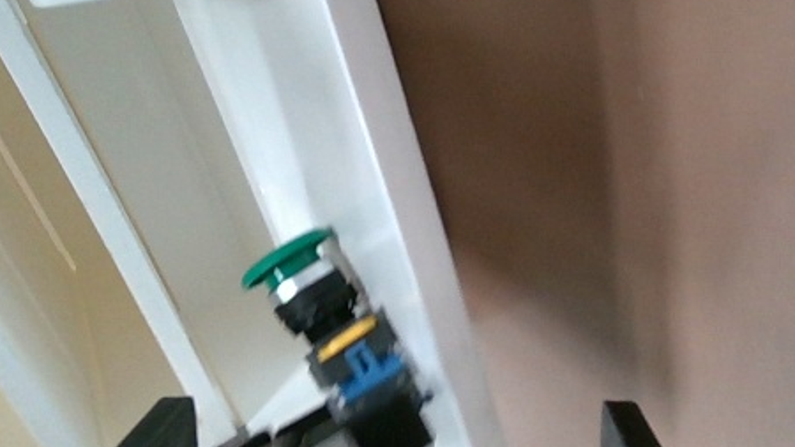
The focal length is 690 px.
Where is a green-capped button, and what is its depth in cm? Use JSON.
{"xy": [292, 255], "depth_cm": 25.4}
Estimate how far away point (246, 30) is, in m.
0.282
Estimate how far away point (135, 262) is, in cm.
31.8
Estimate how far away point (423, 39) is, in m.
0.319
